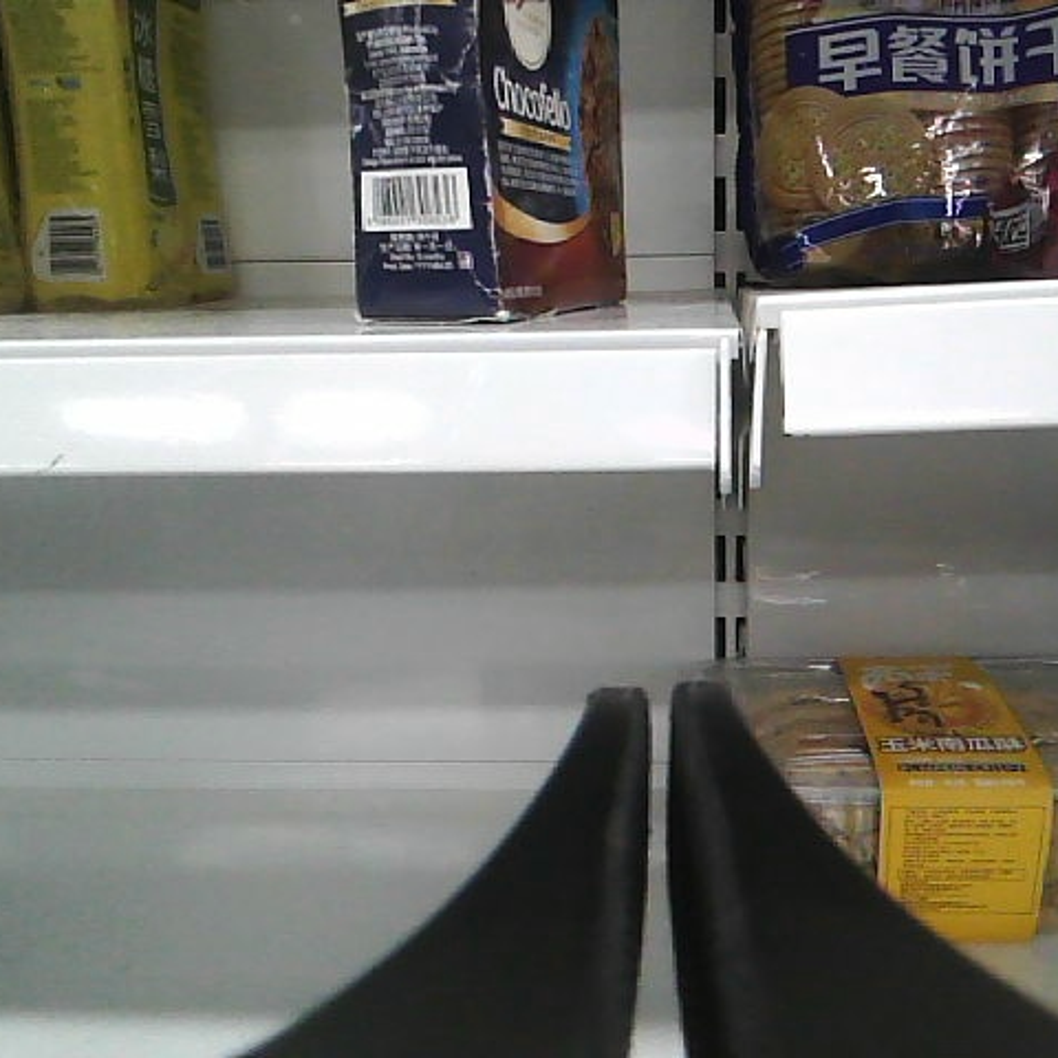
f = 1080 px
I'm wondering whether the yellow label @ (966, 783) is less wide than 4 cm. Answer: no
farther from camera: the yellow label @ (966, 783) or the box @ (486, 100)? Answer: the yellow label
How long is the yellow label @ (966, 783) in reality (cm)? Answer: 15.1 cm
